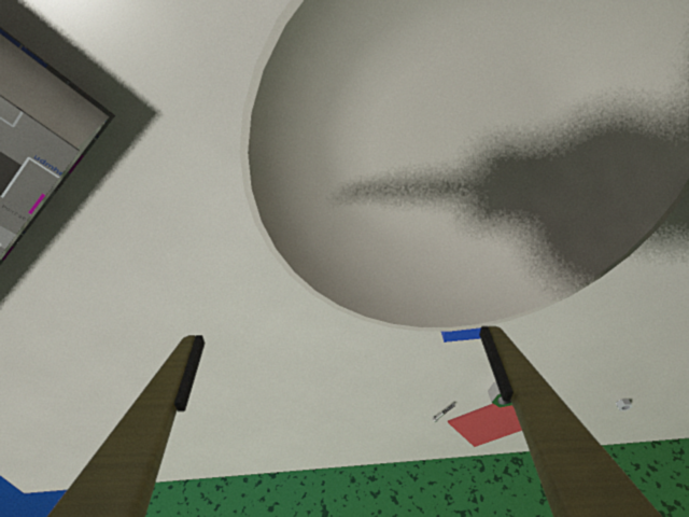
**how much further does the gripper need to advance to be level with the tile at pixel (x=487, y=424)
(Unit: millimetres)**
about 96 millimetres

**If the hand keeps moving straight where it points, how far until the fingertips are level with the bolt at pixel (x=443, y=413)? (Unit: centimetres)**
about 9.5 centimetres

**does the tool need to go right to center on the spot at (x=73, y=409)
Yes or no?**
no

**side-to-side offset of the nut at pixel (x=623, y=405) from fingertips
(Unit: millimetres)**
227 millimetres to the right

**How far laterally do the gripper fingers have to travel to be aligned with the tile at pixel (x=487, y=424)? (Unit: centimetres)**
12.3 centimetres to the right

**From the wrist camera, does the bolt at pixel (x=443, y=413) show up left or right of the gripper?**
right

